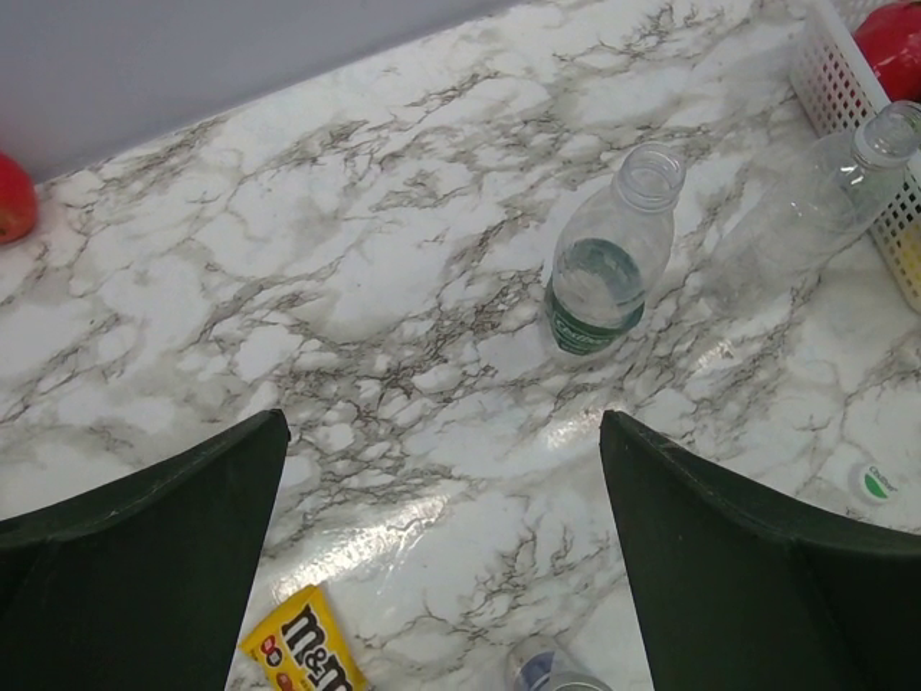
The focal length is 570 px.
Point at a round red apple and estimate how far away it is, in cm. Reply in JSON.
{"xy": [17, 190], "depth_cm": 47.3}
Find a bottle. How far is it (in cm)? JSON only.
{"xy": [612, 252], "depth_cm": 30.0}
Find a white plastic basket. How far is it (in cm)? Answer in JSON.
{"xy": [836, 85], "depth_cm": 49.1}
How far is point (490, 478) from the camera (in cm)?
43.8
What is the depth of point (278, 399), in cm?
45.6
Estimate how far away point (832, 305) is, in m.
0.488
